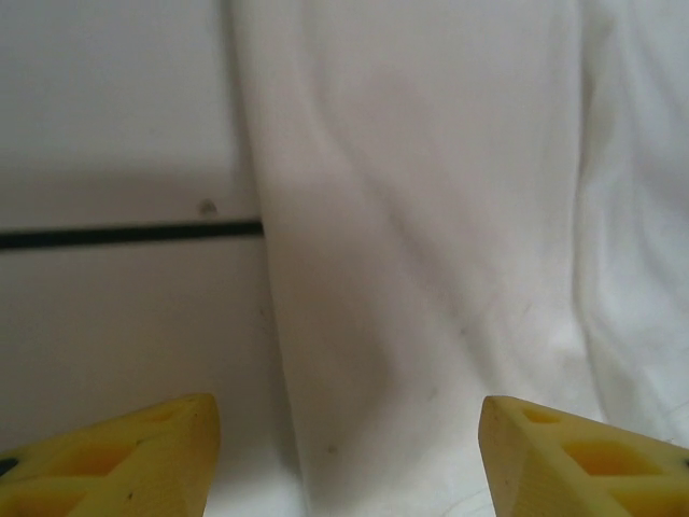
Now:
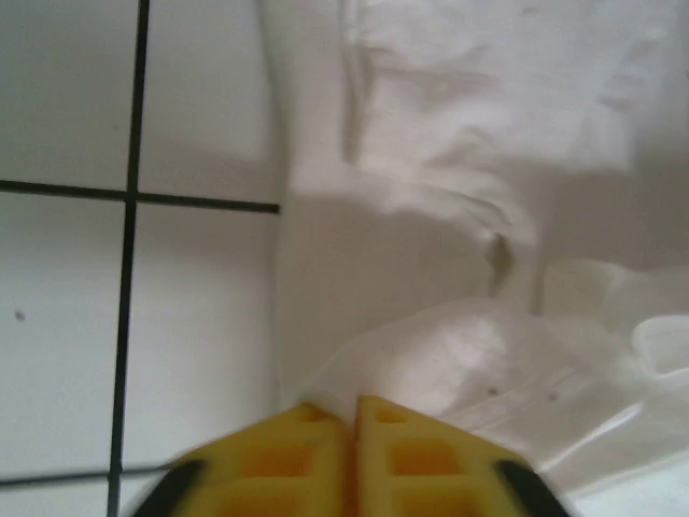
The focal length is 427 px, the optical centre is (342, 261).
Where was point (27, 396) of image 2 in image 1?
out of view
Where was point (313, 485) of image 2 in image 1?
on the gripper
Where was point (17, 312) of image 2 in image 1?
out of view
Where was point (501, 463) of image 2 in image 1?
on the gripper
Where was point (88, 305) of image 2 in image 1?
out of view
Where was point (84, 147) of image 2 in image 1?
out of view
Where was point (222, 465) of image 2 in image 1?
on the gripper
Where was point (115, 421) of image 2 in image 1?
out of view
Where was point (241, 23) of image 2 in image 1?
out of view
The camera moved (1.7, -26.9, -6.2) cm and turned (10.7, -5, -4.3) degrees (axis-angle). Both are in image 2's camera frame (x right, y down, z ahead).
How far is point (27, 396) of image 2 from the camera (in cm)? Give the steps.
In image 1: out of view, so can't triangulate
Estimated depth ≈ 14.3 cm
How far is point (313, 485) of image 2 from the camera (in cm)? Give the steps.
In image 1: it moves with the camera, so can't triangulate
Estimated depth ≈ 5.8 cm
